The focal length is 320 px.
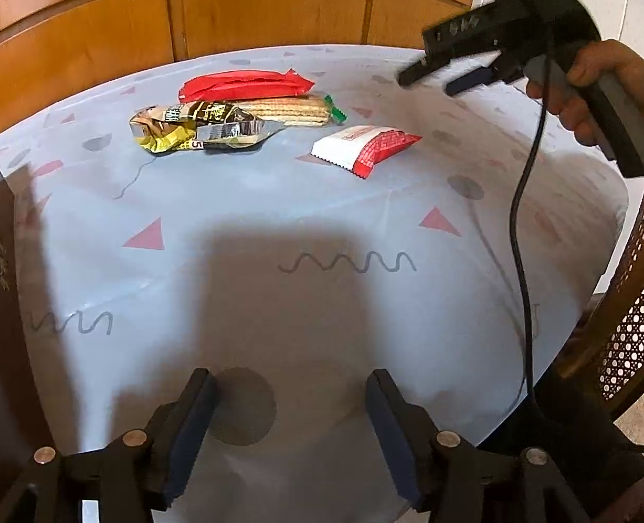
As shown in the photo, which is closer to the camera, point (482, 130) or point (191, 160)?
point (191, 160)

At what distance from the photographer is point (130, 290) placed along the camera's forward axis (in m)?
0.132

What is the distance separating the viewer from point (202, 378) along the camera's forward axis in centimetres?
10.0

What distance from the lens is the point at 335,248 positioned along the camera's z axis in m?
0.163

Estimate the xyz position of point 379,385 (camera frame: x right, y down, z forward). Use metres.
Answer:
(0.020, 0.041, 0.102)

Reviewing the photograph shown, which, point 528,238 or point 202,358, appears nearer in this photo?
point 202,358

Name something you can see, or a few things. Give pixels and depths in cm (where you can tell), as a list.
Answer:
- wafer pack (290,111): 24.5 cm
- crumpled gold-and-black wrapper (196,128)
- red-and-white packet (364,148): 21.0 cm
- red packet (243,85): 23.0 cm

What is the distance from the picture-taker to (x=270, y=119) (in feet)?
0.808

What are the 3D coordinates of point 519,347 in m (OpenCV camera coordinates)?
(0.103, 0.041, 0.140)

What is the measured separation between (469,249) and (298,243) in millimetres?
101

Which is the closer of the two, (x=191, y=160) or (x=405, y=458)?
(x=405, y=458)

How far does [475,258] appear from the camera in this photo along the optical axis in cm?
17.5

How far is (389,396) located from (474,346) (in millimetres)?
66

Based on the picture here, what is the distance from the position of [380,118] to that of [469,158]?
93mm

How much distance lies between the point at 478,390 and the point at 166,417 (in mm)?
125

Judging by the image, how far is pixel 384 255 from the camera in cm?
16.5

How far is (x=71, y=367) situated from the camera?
0.336 ft

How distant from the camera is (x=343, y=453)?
102mm
